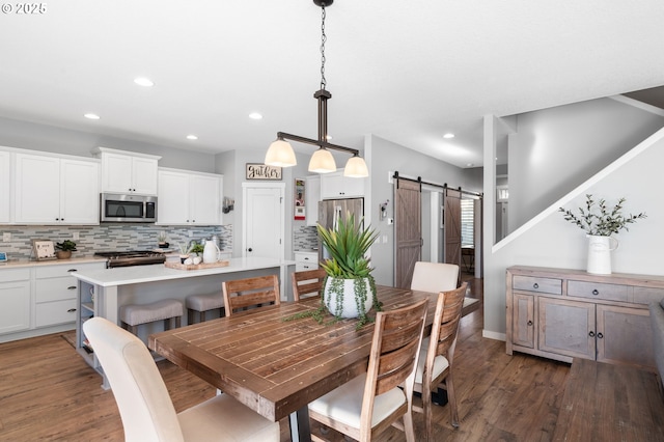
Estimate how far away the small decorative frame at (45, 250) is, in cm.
418.4
